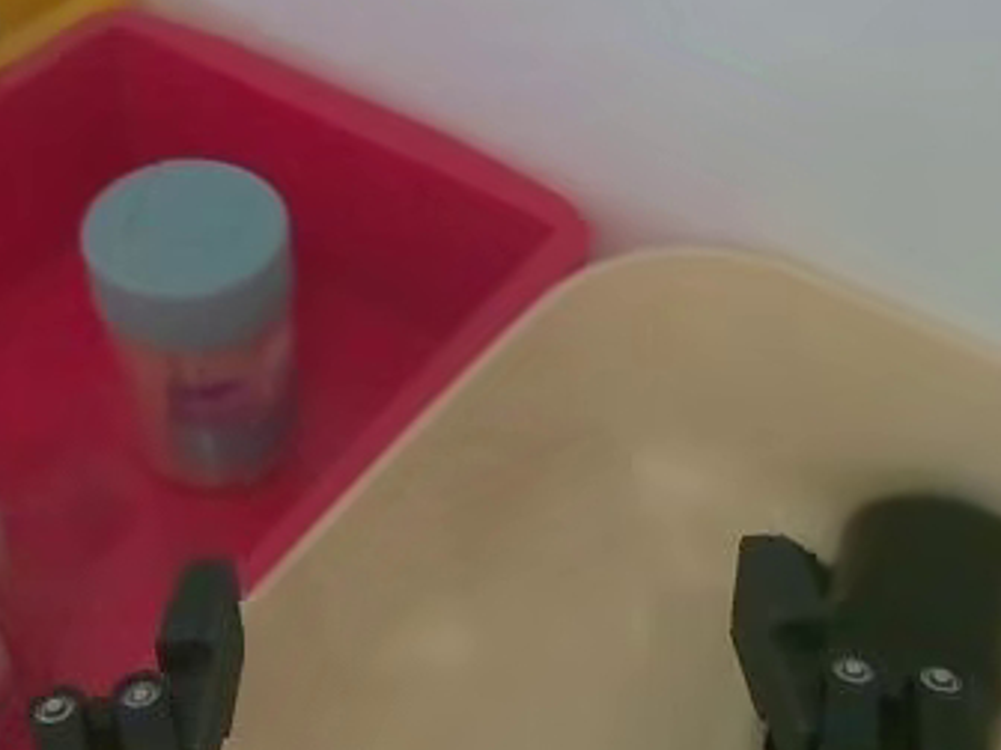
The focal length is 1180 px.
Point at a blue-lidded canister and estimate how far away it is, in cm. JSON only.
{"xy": [186, 242], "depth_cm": 27.7}
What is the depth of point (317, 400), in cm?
34.7
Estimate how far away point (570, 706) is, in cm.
29.2
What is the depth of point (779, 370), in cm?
30.3
